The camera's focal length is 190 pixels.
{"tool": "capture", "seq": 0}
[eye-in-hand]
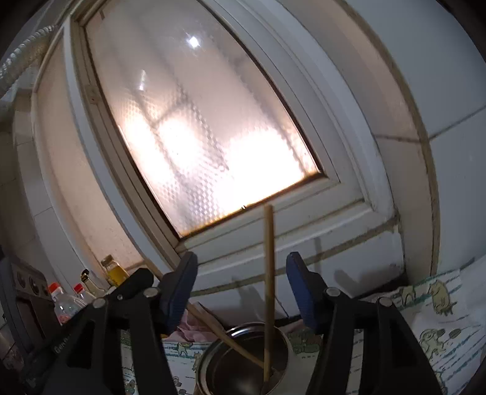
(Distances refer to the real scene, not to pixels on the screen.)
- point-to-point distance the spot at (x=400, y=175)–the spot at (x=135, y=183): 42.6 centimeters
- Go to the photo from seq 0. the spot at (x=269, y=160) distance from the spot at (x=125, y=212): 27.1 centimeters
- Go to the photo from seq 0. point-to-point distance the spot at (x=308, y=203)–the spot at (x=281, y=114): 14.8 centimeters
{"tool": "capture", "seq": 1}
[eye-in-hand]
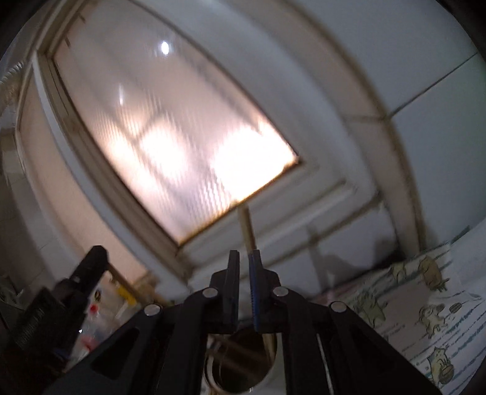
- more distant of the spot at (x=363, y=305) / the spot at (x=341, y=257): the spot at (x=341, y=257)
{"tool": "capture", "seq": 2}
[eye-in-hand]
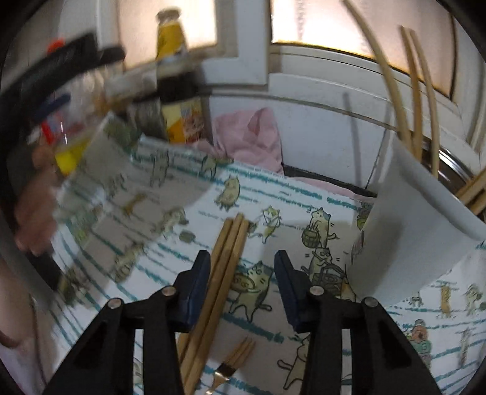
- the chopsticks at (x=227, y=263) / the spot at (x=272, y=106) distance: 19.6 centimeters
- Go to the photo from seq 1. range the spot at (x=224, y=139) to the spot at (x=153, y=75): 20.2 centimeters
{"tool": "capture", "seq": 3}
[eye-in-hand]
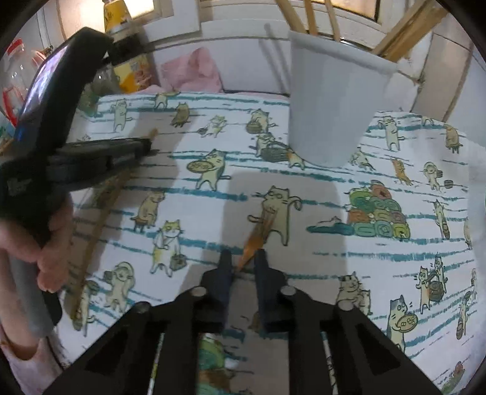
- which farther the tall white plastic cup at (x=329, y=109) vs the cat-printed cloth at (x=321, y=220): the cat-printed cloth
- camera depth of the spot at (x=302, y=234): 13.6 centimeters
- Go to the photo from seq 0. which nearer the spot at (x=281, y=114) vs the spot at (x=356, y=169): the spot at (x=356, y=169)
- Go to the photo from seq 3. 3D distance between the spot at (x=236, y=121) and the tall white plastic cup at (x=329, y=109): 12.5 centimeters
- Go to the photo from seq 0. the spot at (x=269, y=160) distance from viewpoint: 31.0 centimeters
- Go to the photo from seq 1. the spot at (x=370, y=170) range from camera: 20.0 centimeters
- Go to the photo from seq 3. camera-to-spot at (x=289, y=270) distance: 12.2 centimeters
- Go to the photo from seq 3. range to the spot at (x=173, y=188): 16.7 centimeters
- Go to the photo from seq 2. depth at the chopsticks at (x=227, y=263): 15.4 centimeters
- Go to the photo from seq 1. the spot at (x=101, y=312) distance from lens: 36.4 centimeters
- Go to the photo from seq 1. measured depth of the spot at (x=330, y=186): 27.9 centimeters
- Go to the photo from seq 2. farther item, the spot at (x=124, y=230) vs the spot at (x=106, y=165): the spot at (x=106, y=165)
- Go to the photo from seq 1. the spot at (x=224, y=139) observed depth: 31.7 centimeters
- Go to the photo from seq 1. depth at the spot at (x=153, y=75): 28.8 centimeters
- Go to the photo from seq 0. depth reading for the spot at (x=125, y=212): 29.2 centimeters
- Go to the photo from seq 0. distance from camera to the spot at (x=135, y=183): 33.9 centimeters
